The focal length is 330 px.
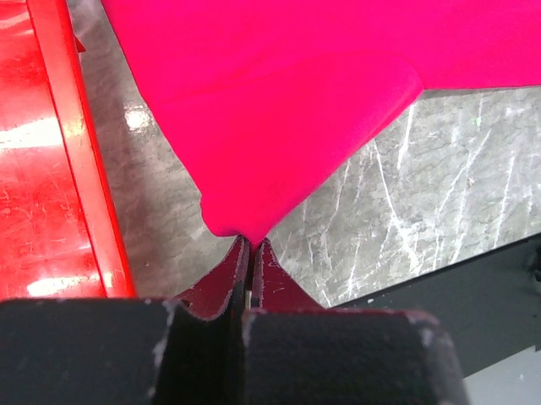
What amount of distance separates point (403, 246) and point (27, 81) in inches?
12.28

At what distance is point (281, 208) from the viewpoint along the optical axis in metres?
0.19

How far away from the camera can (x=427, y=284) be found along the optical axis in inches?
12.15

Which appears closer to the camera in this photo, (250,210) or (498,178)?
(250,210)

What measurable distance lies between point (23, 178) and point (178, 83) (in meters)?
0.12

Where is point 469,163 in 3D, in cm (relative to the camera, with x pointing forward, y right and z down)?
(30.9, 18.9, -3.9)

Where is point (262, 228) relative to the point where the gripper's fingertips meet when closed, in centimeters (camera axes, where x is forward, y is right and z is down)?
(2.1, 0.2, -0.6)

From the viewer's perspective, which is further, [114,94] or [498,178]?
[498,178]

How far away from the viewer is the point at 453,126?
0.985 ft

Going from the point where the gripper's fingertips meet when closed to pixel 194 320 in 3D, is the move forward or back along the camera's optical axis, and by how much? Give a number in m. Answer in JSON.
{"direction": "back", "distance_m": 0.108}

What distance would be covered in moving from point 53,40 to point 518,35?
32.5cm

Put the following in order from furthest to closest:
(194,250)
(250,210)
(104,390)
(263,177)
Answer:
1. (194,250)
2. (263,177)
3. (250,210)
4. (104,390)

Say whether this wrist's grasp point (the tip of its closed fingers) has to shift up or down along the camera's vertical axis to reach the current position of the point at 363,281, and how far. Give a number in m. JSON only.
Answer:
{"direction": "down", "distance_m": 0.050}

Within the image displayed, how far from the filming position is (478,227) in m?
0.32

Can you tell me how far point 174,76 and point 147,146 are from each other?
0.05 metres

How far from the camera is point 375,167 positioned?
0.929ft

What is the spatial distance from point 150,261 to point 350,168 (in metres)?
0.17

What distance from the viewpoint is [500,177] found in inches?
12.64

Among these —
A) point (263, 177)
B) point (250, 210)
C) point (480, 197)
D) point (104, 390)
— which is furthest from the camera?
point (480, 197)

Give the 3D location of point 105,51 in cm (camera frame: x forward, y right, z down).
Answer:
(22.0, -11.0, -10.3)

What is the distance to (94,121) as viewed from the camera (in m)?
0.22

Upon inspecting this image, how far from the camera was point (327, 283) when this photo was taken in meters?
0.28

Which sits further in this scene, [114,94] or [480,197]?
[480,197]

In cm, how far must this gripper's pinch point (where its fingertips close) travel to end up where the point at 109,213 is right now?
7.4

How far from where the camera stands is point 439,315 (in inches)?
12.41

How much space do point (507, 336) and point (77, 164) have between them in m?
0.42

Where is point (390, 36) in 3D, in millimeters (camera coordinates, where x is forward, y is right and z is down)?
(243, 90, -125)
